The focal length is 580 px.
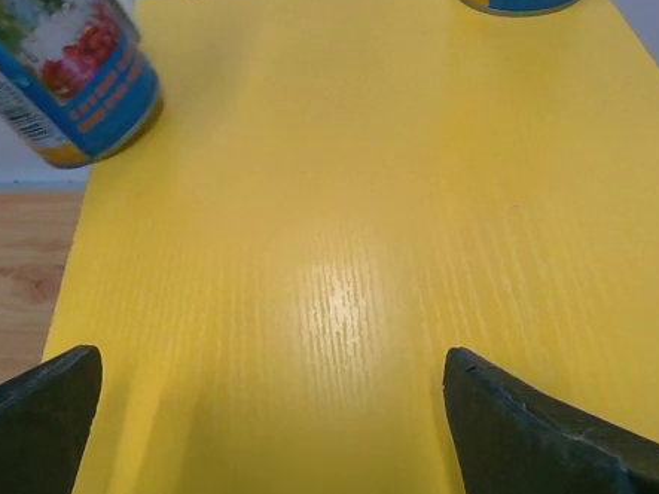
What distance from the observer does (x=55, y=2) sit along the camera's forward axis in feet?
0.657

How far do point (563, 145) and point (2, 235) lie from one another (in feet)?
2.315

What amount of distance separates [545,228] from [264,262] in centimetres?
9.5

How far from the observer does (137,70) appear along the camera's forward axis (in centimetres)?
23.8

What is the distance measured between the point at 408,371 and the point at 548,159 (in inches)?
4.04

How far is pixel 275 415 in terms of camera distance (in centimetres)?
16.1

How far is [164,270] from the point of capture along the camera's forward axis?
7.86 inches

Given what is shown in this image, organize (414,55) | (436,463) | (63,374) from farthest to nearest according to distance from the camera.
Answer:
(414,55)
(436,463)
(63,374)

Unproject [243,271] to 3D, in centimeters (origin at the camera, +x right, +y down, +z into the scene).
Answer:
(-3.0, 0.9, 19.7)

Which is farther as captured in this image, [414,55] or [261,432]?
[414,55]

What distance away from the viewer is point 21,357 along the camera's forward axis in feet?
1.943

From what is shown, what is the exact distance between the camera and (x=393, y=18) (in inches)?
11.50

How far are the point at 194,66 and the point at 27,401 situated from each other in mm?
211

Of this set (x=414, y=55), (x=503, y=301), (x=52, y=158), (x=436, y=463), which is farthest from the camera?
(x=414, y=55)

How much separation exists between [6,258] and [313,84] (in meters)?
0.585

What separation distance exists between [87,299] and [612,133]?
201 mm

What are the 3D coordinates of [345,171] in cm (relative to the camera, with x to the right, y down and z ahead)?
(0.6, -2.8, 22.5)

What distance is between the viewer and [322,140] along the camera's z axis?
0.781ft

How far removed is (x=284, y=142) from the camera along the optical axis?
239 mm

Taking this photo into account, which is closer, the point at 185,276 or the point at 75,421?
the point at 75,421

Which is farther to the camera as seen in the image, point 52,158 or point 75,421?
point 52,158

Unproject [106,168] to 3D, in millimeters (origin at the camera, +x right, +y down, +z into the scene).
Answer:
(-93, -32, 237)

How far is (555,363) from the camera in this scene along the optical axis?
0.166m
